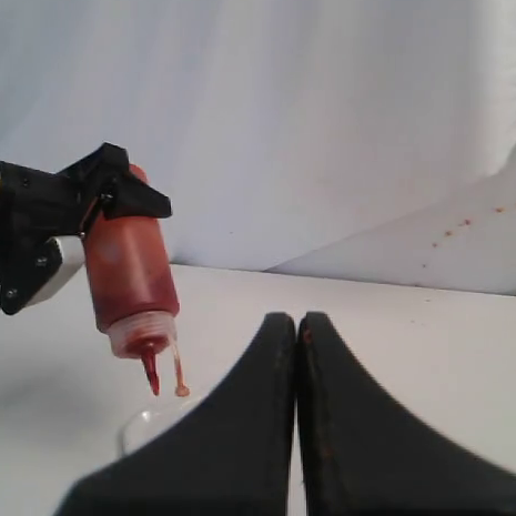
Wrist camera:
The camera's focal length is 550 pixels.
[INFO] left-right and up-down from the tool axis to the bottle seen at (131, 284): Left by 127 millimetres and down by 128 millimetres
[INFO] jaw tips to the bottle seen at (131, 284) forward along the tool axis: 308 millimetres
